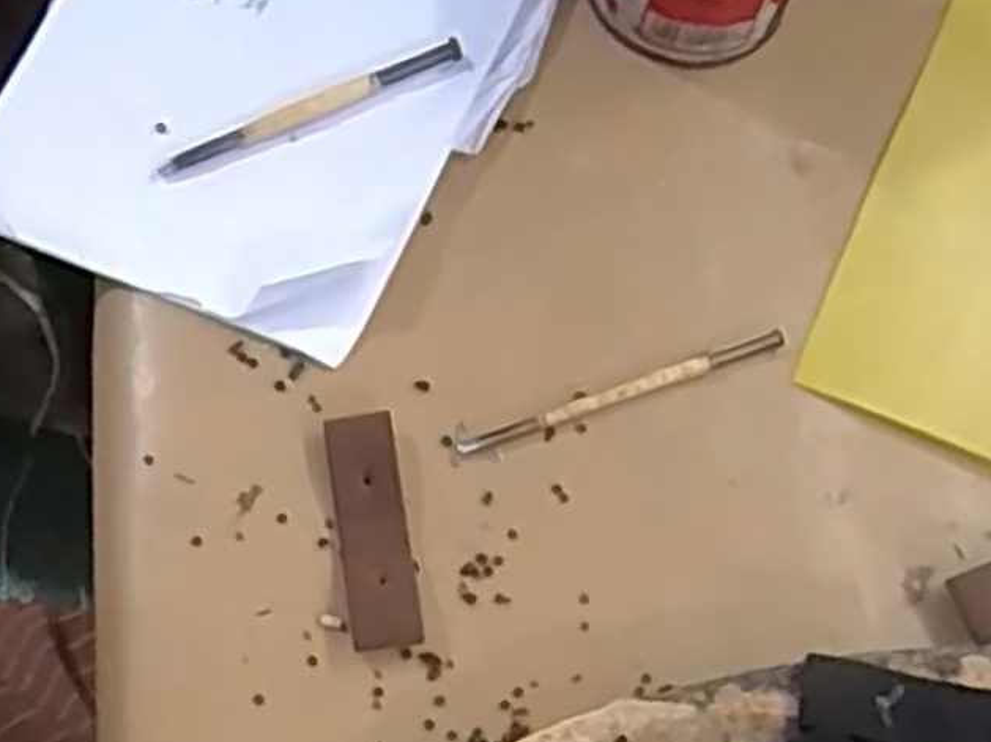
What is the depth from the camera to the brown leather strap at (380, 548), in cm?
33.4
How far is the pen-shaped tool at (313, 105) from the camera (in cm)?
37.4
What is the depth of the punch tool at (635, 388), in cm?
35.2
